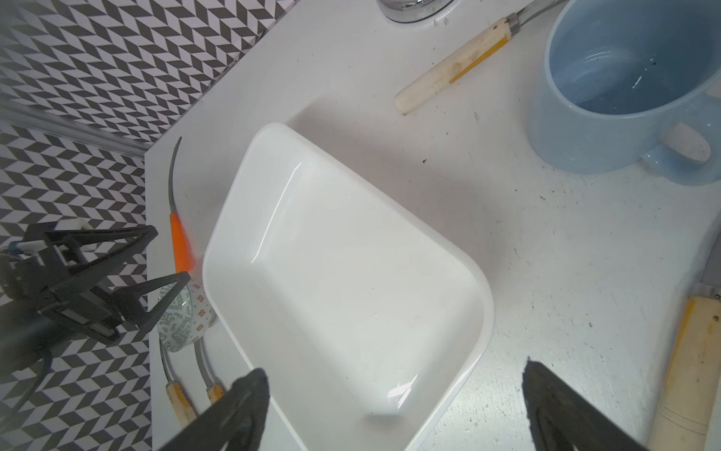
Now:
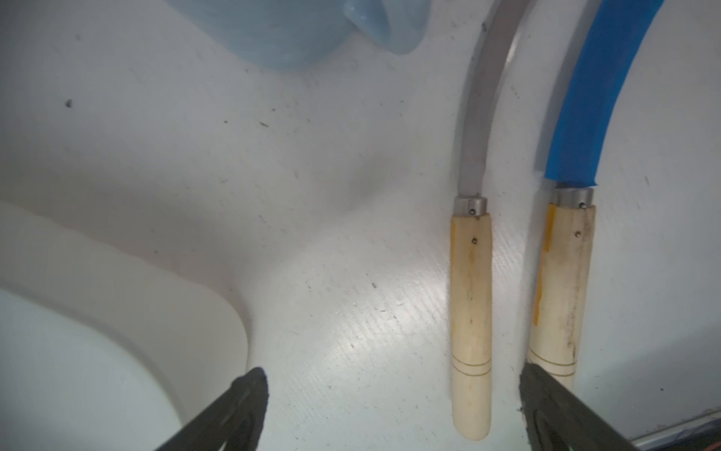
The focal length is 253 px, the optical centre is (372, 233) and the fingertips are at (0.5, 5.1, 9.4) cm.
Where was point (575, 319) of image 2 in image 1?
out of view
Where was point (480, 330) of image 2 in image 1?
[706, 391]
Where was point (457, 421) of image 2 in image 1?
out of view
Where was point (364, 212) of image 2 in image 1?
[600, 270]
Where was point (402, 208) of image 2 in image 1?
[637, 276]
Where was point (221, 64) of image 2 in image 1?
[527, 161]
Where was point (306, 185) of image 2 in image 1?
[559, 240]
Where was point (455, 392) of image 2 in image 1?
[656, 439]
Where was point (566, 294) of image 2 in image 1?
out of view
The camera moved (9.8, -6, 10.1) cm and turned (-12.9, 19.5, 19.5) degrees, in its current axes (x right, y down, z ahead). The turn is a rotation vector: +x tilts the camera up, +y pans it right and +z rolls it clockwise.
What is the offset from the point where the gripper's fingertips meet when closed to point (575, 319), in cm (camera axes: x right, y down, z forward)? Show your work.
Same point in image 1: out of view, so can't triangulate
Estimated depth ~ 12.6 cm
Right of the camera ~ 10.1 cm
Down from the camera ~ 4.0 cm
From the fingertips = (right, down, depth) - fingertips = (10.1, 4.0, 12.6) - (0.5, 5.1, 9.4) = (9.6, -1.1, 3.2) cm
Is that point where the fingertips would close? no
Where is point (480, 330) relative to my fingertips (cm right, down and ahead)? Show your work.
Same point in image 1: (706, 391)
Lens distortion: small
Corrected for the turn = (706, 391) rotated by (12.9, -19.5, -19.5) degrees = (542, 222)
Shift in y = 222 - 330 = -108 px
Pixels from centre = 222 - 233 = -11 px
Depth = (focal length * move down - pixels from centre * move ahead) / shift = (253 * (-6) - (-11) * 10.1) / (-108) = (-1518 - (-111.1)) / (-108) = -1406.9 / (-108) = 13.0 cm
Right of the camera ~ 5.5 cm
Down from the camera ~ 4.6 cm
From the fingertips = (right, down, depth) - fingertips = (5.5, 4.6, 13.0) - (0.5, 5.1, 9.4) = (5.0, -0.5, 3.6) cm
Is that point where the fingertips would close? no
